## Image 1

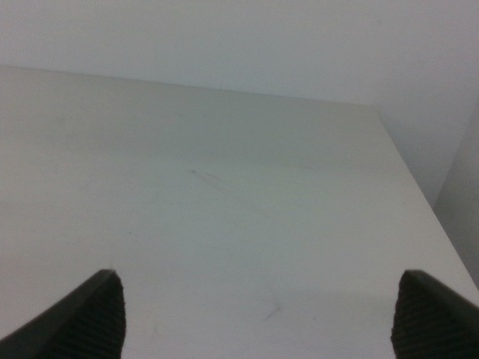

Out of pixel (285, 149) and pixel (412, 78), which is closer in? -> pixel (285, 149)
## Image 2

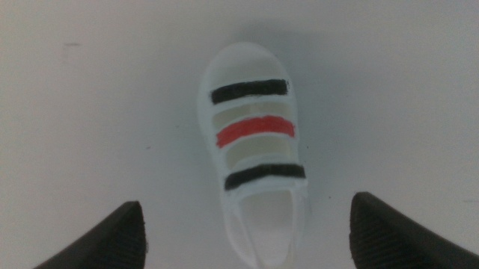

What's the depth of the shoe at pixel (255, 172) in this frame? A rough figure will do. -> ~7 inches
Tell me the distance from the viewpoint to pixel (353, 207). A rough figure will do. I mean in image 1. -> ~17 inches
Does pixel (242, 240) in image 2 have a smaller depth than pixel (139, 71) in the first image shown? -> yes
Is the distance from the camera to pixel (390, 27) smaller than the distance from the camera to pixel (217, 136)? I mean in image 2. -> no
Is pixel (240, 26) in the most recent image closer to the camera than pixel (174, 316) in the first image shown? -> yes
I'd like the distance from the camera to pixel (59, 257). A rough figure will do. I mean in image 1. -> ~13 inches
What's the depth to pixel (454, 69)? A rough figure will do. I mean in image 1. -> ~25 inches
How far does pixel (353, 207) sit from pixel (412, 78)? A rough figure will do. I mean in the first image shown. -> ~12 inches
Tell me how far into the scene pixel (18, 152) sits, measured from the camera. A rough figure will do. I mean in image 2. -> ~8 inches
